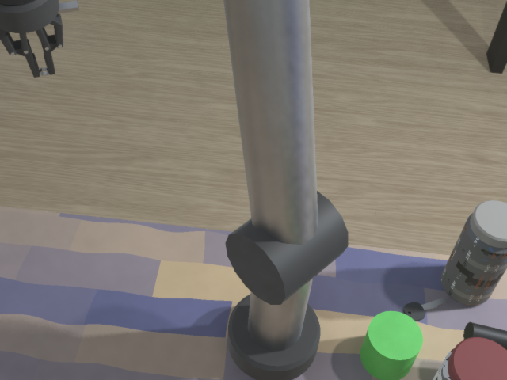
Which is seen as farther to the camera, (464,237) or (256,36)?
(464,237)

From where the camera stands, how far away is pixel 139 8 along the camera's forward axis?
2198mm

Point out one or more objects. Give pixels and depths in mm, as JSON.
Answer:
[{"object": "cylinder", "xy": [390, 345], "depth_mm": 694}]

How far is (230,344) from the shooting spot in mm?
711

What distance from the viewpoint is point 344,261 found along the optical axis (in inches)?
32.29

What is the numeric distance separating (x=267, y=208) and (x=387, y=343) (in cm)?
24.5

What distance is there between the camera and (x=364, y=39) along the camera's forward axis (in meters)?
2.149

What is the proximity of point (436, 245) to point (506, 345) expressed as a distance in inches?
37.79

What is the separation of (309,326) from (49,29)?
1672 millimetres

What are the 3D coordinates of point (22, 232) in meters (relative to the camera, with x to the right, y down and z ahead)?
(-0.281, 0.052, 0.824)

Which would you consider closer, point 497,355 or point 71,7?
point 497,355

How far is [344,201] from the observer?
5.587 feet

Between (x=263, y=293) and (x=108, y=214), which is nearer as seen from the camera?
(x=263, y=293)

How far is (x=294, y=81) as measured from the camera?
0.468 m

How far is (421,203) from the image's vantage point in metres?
1.713

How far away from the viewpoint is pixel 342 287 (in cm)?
79.6

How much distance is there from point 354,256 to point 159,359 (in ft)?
0.871

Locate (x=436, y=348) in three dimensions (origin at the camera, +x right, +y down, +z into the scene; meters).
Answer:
(0.203, 0.176, 0.750)
